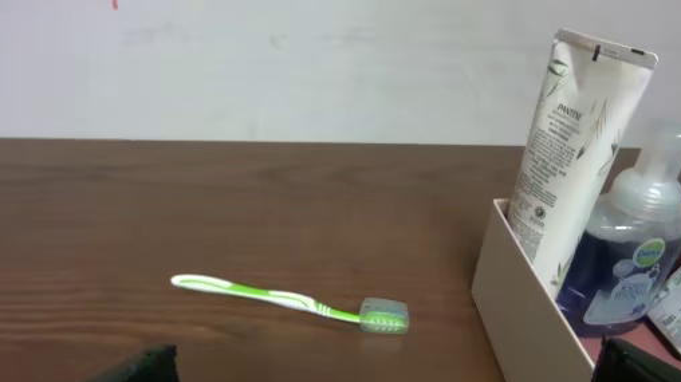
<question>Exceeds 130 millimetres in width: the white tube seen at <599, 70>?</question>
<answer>No.</answer>
